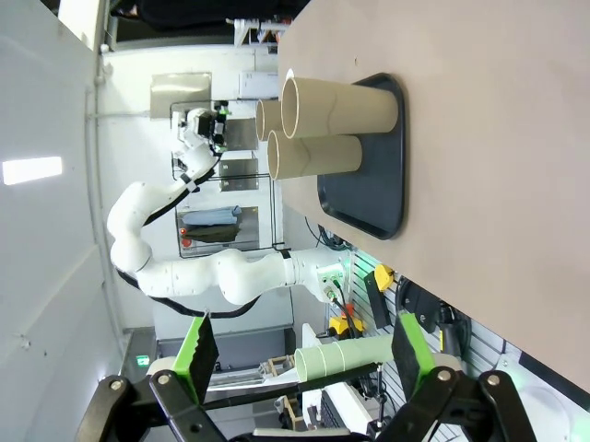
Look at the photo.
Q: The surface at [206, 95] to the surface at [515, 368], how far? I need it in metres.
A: 4.377
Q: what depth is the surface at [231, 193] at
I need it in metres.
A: 4.208
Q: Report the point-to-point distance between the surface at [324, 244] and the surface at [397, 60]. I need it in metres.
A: 0.727
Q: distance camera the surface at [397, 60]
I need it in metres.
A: 0.437
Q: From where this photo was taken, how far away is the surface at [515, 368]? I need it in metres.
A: 0.413
